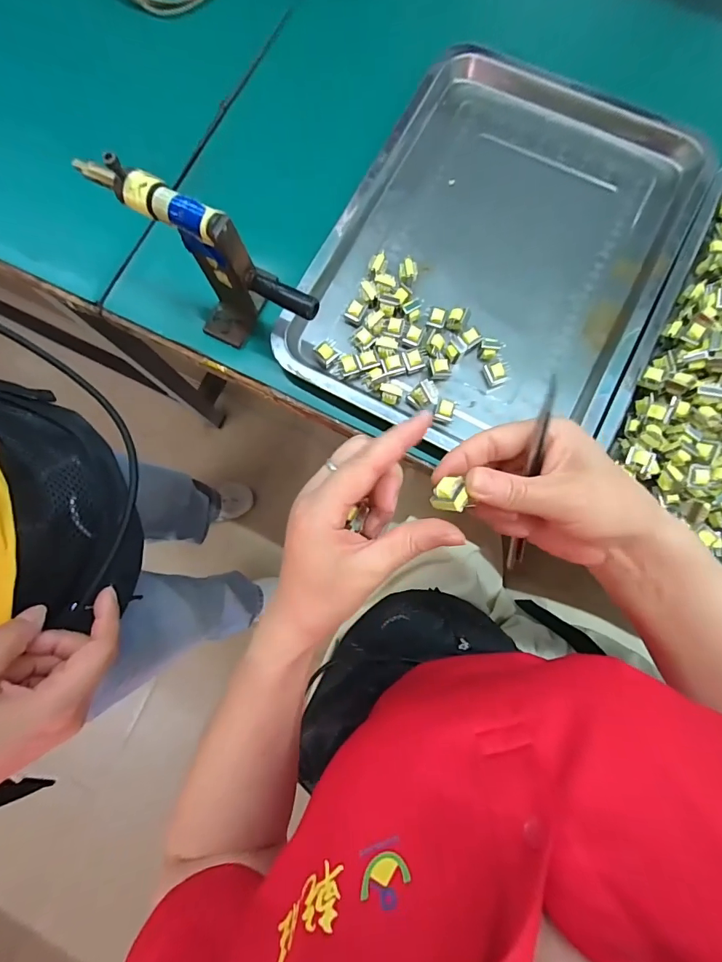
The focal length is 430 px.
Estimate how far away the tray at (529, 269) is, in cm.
41.7
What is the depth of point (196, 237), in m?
0.316
